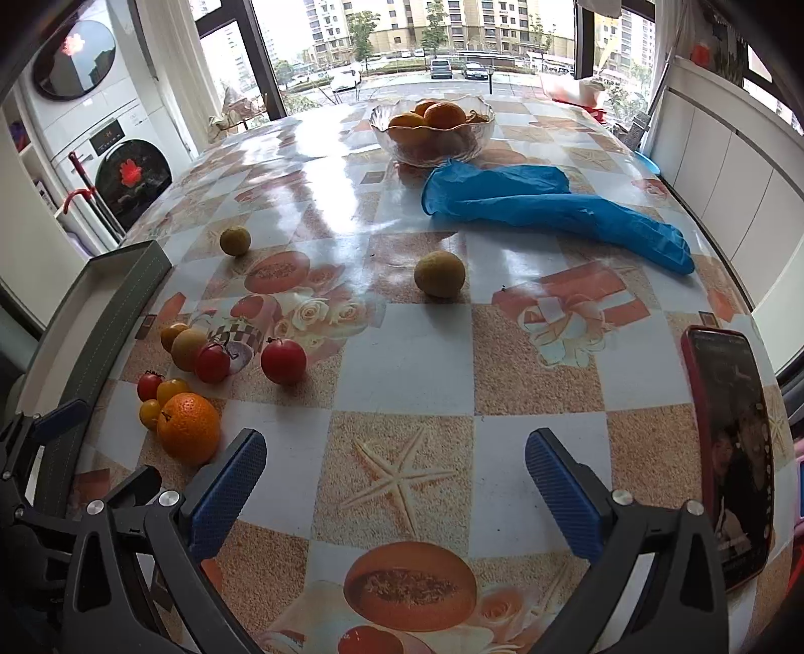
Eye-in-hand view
Toward the red tomato at (283, 359) in the image: is the blue cloth at (520, 196) moved up or down?
Down.
Does the yellowish round fruit at (439, 273) measure under 4 cm across?
Yes.
Which way must the red tomato at (283, 359) move to reach the yellowish round fruit at (439, 273), left or right?
Right.
Which direction, right or left, gets the red tomato at (283, 359) over to the blue cloth at (520, 196)?
Right.
